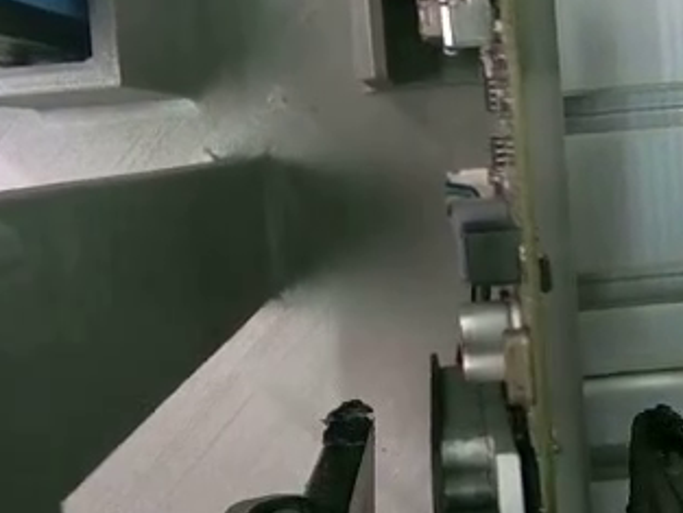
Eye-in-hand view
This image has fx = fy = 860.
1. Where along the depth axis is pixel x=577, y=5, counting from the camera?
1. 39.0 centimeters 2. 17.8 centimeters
2
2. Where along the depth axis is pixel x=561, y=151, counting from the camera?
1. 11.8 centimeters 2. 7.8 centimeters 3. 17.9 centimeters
3
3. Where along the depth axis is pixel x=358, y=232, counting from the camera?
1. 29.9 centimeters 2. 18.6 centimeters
2
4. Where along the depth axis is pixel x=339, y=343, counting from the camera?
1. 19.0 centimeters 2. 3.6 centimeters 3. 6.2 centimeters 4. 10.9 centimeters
1
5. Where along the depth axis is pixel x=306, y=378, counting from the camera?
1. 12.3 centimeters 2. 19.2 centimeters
2
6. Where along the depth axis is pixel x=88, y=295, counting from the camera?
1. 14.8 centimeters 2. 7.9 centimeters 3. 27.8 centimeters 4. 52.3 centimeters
2
